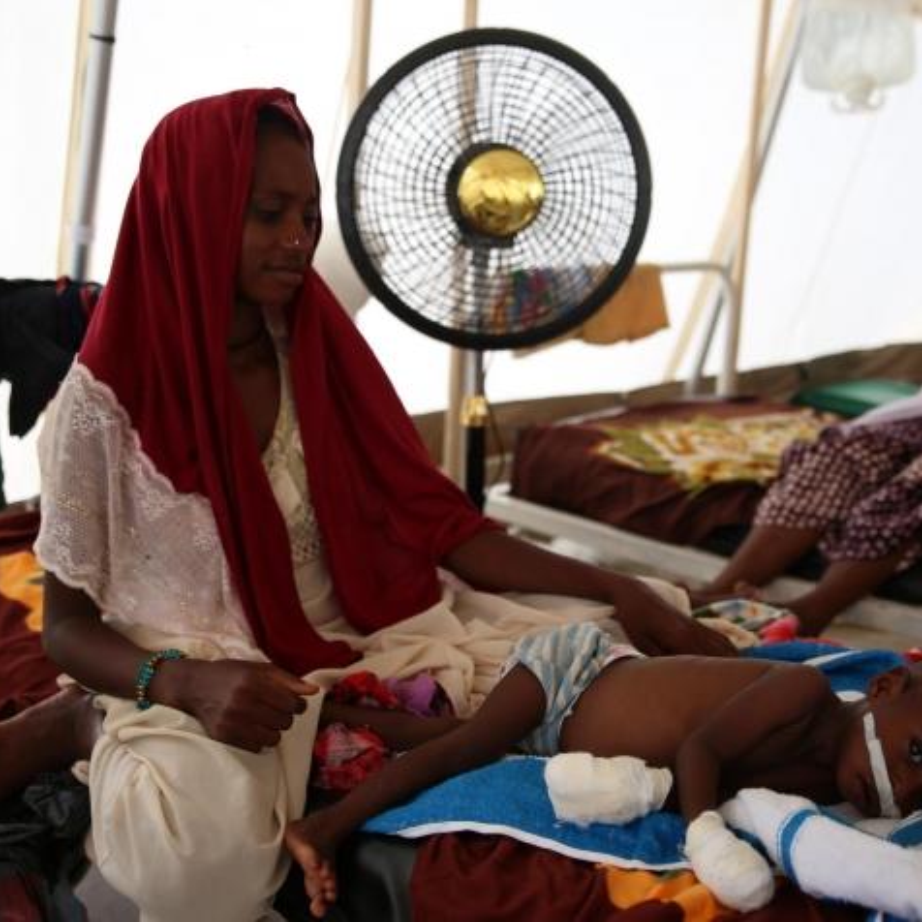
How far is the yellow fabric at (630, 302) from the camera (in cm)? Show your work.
Opposite edges: (659, 267), (588, 345)
Actual size: about 35.5 cm
Size in pixels = sqrt((659 - 588)^2 + (345 - 267)^2) = 105 px
Focal length: about 1330 px
Distance from the camera = focal length * actual size / size in pixels = 1330 * 35.5 / 105 = 449.7 cm
